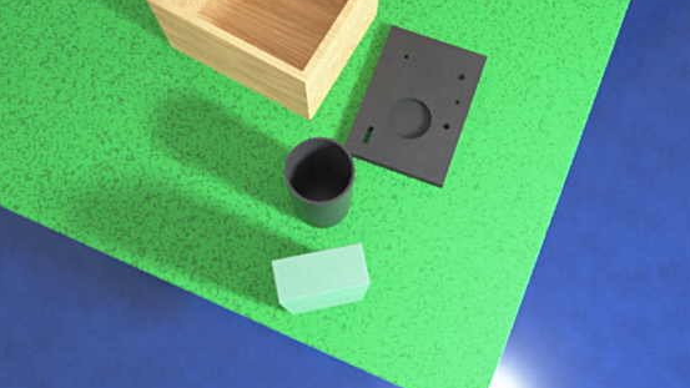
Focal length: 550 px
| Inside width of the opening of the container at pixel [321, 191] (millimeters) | 64 |
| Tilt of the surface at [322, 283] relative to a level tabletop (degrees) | 0 |
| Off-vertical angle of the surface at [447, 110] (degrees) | 90 |
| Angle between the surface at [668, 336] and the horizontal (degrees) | 0 |
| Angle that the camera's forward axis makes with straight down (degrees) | 17 |
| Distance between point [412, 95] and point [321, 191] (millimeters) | 161 |
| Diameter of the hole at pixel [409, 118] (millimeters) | 53 |
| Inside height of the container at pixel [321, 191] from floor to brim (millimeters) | 104 |
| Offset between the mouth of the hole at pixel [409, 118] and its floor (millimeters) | 9 |
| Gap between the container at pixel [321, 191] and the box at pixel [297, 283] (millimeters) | 51 |
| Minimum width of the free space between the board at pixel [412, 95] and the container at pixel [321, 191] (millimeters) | 29 |
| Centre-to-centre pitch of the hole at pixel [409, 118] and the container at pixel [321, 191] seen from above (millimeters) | 143 |
